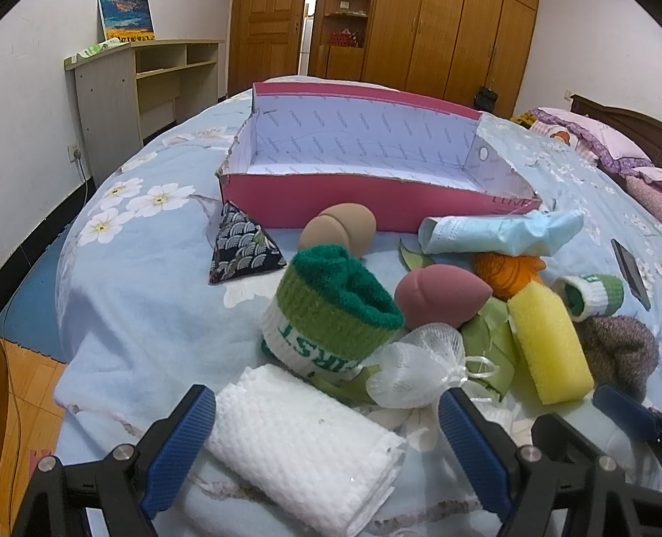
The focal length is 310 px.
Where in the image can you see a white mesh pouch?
[418, 373]

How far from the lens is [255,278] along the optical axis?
188 millimetres

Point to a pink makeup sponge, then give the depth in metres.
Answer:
(437, 296), 0.145 metres

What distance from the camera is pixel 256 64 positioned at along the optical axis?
8.967 ft

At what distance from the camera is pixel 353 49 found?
243.2 cm

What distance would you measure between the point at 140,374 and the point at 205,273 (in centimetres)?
8.0

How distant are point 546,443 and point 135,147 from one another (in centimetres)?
155.1

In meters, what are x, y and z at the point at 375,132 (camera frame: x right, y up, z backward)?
(0.054, 0.167, -0.342)

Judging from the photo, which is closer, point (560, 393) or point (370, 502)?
point (370, 502)

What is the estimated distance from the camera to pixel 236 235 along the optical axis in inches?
7.13

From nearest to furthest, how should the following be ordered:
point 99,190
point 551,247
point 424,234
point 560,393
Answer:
point 560,393, point 551,247, point 424,234, point 99,190

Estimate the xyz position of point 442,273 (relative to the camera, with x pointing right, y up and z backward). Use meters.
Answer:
(0.057, -0.002, -0.151)

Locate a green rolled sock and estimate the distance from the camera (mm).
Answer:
[331, 313], 113 mm

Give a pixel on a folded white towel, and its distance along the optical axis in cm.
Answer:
(307,455), 8.3 cm

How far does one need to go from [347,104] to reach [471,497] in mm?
363

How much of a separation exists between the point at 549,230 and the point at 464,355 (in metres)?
0.116

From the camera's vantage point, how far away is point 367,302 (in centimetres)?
13.0

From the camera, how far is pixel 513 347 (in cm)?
15.1

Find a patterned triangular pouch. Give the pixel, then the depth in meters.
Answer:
[244, 251], 0.184 meters

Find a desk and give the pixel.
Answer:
(140, 90)

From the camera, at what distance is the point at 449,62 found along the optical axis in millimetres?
2312

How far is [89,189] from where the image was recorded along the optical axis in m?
1.173

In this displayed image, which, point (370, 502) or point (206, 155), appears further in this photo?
point (206, 155)
